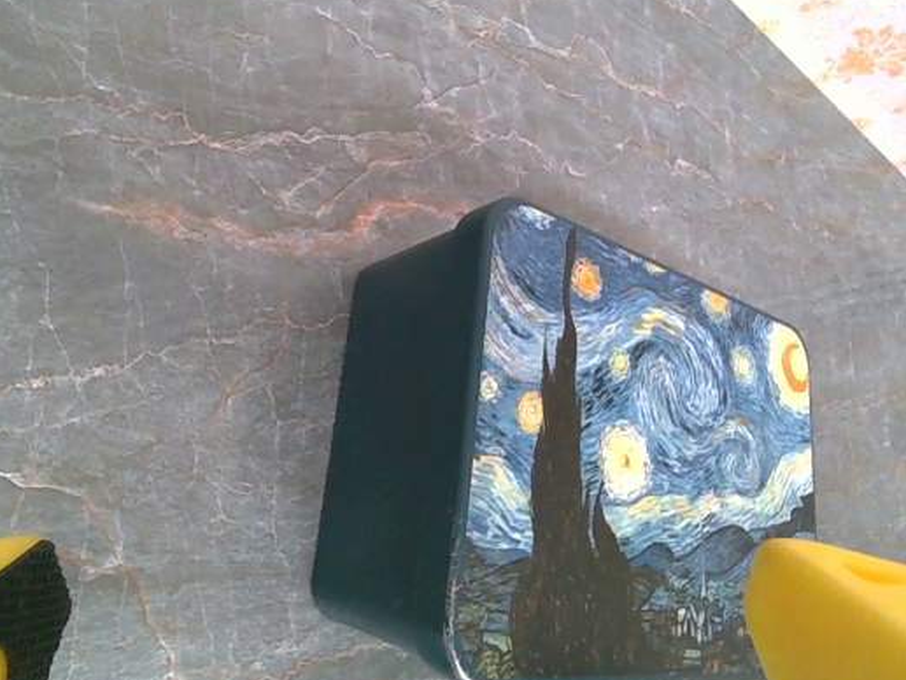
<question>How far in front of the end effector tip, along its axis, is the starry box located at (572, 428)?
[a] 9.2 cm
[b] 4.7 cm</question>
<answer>a</answer>
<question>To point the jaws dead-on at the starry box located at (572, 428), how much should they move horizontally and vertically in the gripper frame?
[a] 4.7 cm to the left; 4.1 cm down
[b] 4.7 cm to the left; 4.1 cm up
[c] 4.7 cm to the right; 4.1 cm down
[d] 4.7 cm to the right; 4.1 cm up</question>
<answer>c</answer>
